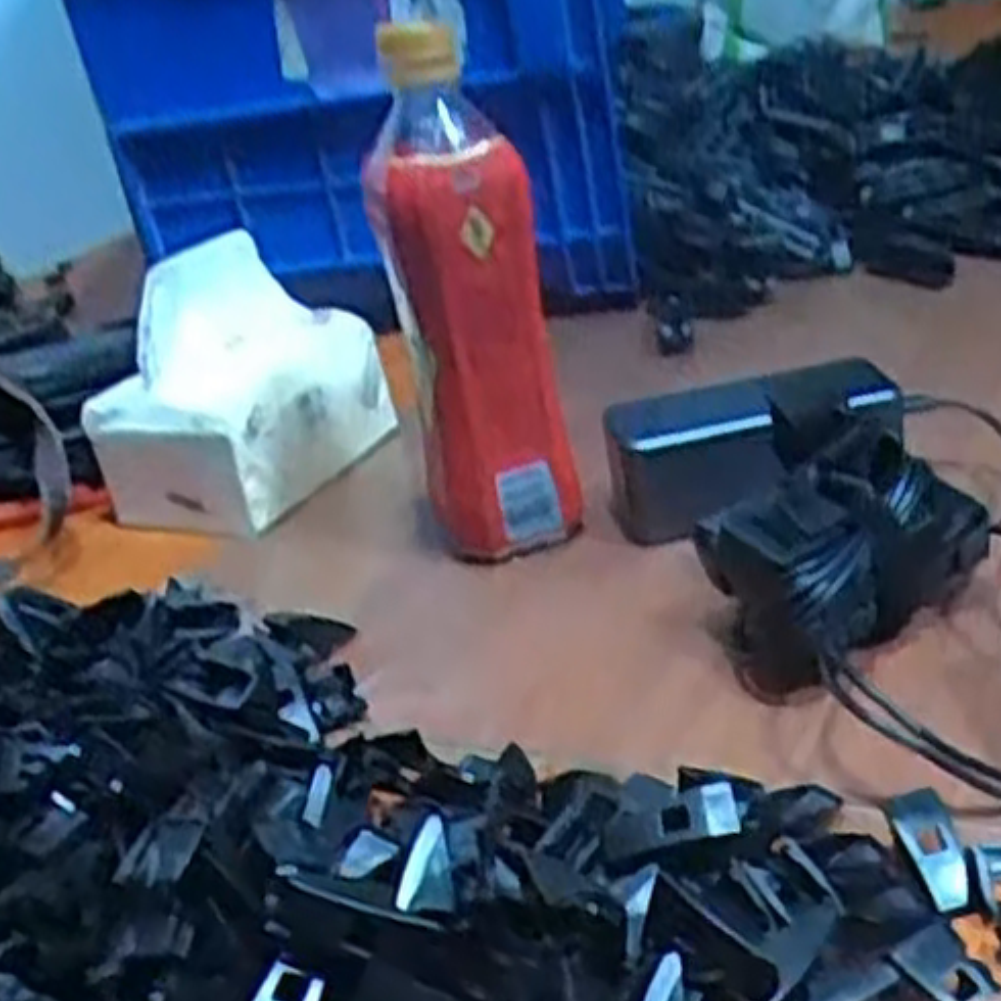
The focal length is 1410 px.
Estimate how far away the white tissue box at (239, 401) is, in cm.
71.7
